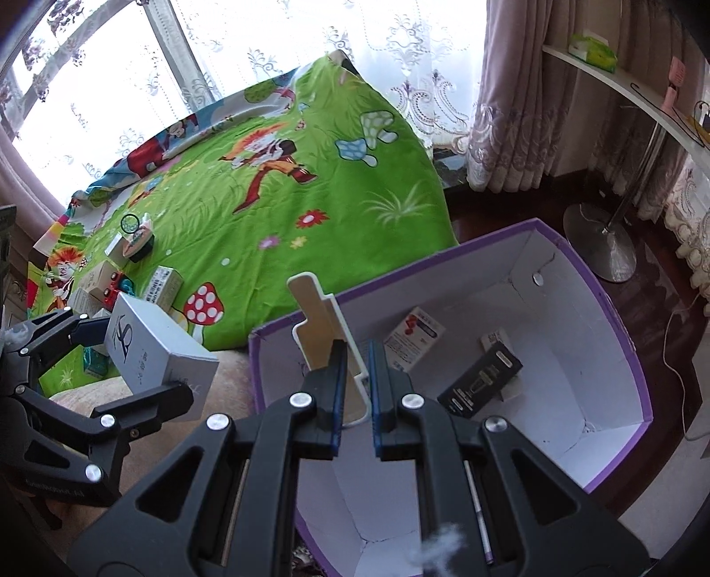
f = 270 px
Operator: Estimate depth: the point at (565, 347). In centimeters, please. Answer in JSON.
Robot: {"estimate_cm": 24.2}
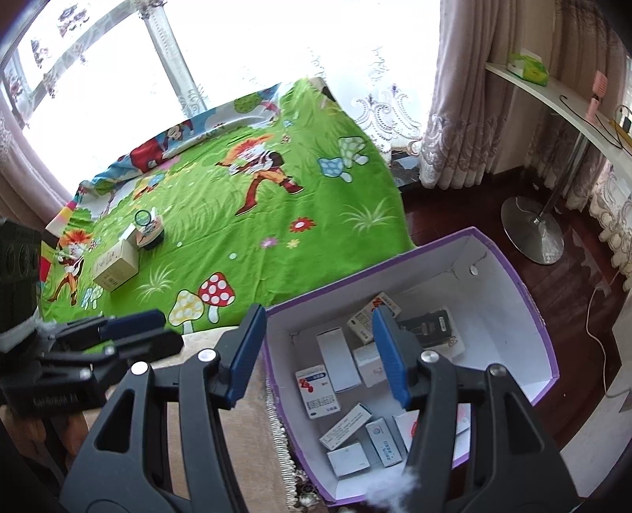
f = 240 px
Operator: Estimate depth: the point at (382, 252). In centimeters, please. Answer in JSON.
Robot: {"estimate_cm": 29.3}
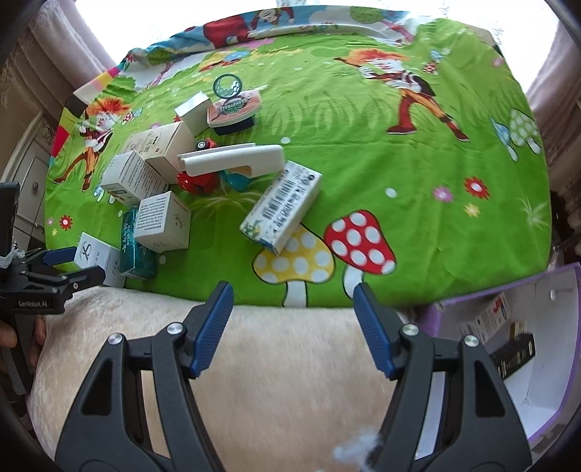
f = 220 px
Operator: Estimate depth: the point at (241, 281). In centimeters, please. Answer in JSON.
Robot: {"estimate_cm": 17.9}
